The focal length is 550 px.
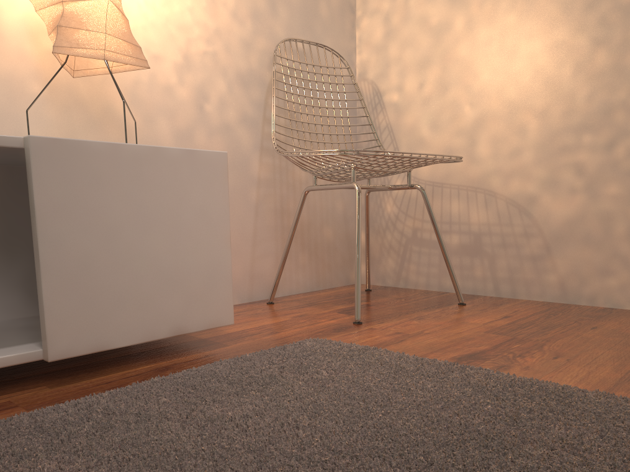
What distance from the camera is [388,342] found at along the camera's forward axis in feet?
4.14

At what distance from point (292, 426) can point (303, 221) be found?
1.39 metres

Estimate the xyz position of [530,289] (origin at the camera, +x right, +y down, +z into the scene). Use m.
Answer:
(0.72, 0.18, 1.83)

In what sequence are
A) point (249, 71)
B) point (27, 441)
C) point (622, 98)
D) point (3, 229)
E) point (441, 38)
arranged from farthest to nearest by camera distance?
1. point (441, 38)
2. point (249, 71)
3. point (622, 98)
4. point (3, 229)
5. point (27, 441)

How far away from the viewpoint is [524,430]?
689 millimetres

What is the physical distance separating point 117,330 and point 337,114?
142 centimetres

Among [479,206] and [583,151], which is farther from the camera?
[479,206]

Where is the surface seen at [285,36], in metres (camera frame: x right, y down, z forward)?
(-0.10, -0.69, 1.99)

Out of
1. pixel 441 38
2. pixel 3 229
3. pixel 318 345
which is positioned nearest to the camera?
pixel 318 345

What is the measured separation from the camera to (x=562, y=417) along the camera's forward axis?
2.39ft

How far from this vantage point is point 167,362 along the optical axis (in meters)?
1.12

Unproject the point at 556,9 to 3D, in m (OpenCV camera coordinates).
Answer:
(0.74, -0.69, 1.76)

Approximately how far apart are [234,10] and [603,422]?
1604 millimetres

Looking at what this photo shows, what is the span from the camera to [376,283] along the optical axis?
2258 millimetres

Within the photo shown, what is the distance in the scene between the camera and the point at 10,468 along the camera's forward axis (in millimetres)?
596

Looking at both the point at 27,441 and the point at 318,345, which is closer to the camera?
the point at 27,441

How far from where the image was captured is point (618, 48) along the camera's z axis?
1.64 m

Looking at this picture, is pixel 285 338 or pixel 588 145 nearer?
pixel 285 338

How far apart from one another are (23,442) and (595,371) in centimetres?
96

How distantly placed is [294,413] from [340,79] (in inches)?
66.7

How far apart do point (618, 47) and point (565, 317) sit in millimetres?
796

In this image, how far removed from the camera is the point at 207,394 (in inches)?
33.7

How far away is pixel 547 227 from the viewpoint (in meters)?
1.79
